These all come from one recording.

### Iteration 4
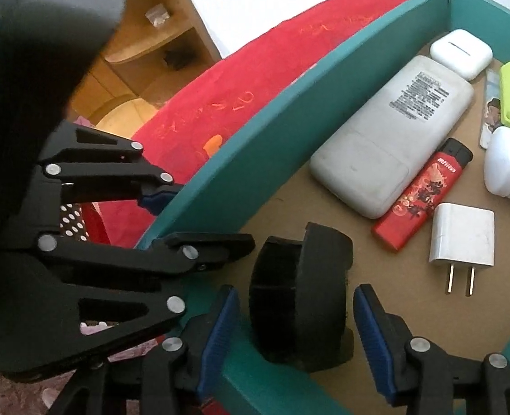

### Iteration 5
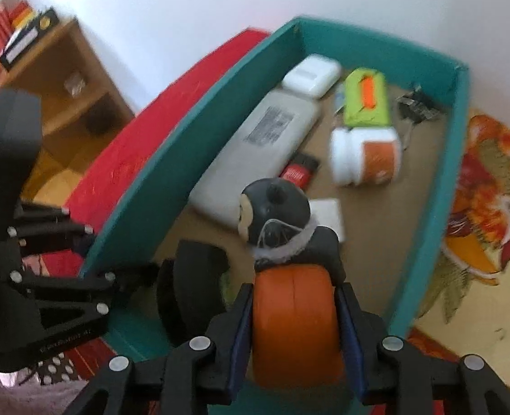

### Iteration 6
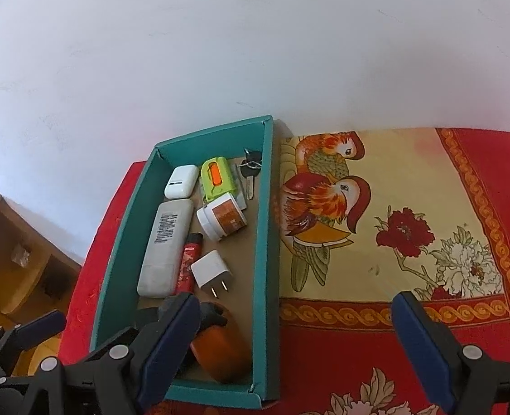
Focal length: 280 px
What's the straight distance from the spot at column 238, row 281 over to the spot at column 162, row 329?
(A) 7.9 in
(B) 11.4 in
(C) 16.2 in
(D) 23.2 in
(A) 7.9 in
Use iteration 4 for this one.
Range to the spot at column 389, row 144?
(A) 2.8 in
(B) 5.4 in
(B) 5.4 in
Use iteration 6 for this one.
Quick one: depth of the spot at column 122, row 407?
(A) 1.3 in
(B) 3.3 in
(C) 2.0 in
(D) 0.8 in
(C) 2.0 in
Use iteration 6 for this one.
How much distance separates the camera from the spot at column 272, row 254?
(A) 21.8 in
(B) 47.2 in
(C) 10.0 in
(C) 10.0 in
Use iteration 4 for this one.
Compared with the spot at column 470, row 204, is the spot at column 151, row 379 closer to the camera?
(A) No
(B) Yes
(B) Yes
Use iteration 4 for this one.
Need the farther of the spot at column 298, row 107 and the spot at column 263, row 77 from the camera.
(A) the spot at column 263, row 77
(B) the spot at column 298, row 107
(A) the spot at column 263, row 77
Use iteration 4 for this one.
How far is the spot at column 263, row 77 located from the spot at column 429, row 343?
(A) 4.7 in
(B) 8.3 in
(B) 8.3 in
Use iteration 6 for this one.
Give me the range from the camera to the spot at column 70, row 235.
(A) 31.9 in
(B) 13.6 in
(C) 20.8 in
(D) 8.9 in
(A) 31.9 in
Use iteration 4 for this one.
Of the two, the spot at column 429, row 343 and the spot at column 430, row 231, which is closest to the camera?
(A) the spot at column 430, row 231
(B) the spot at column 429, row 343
(B) the spot at column 429, row 343
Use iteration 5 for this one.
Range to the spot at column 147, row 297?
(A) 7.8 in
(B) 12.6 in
(A) 7.8 in
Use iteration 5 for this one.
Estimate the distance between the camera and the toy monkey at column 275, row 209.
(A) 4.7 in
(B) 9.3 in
(A) 4.7 in
